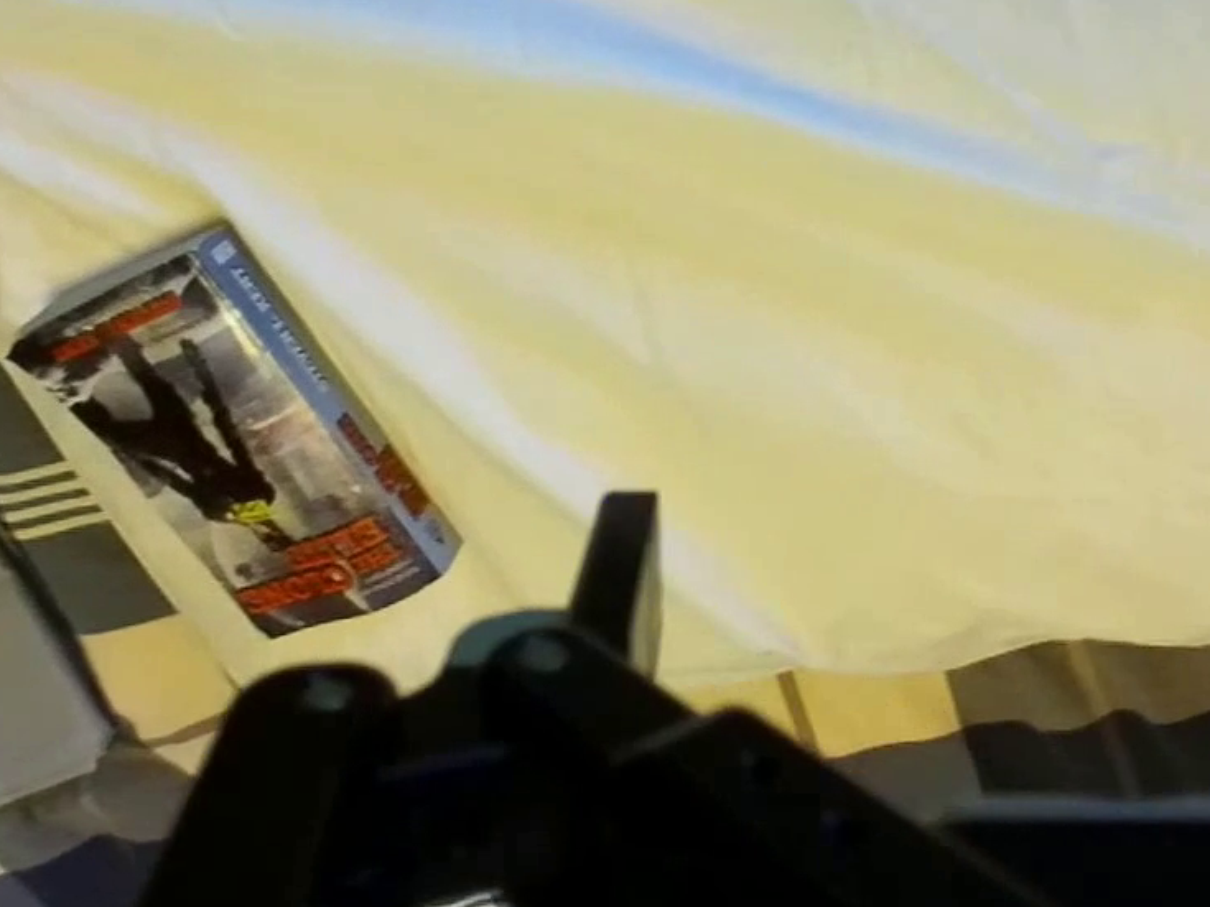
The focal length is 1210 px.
(1) How long is the book physically, in centimeters?
Solution: 17.2 cm end to end.
